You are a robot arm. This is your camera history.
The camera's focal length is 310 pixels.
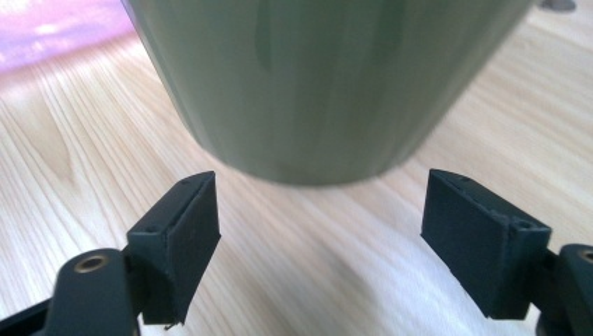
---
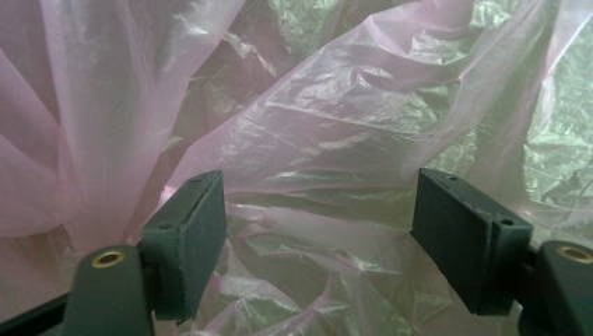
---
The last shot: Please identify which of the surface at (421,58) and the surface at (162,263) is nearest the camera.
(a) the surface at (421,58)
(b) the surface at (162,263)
b

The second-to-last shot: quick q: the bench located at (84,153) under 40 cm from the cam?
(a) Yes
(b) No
a

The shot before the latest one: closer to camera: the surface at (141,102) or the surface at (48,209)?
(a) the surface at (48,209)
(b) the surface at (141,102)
a

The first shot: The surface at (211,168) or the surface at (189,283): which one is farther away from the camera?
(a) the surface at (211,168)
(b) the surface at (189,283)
a

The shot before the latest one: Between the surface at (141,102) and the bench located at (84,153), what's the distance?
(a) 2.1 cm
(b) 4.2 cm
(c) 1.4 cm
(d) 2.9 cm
b

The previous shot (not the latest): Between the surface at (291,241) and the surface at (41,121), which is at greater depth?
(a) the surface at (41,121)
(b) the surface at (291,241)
a

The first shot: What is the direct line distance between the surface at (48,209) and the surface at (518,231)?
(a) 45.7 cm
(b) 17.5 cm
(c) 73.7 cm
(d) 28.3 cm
b

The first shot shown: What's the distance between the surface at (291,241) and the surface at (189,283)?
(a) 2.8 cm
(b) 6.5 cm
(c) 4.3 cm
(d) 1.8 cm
b

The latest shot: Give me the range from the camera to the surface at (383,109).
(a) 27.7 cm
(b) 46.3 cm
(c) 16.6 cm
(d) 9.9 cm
d

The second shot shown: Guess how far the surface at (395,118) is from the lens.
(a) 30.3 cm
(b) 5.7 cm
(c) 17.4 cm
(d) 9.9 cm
d

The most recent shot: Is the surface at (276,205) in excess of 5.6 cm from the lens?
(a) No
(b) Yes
b

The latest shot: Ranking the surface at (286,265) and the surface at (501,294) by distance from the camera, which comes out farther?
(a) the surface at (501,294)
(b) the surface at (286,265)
b

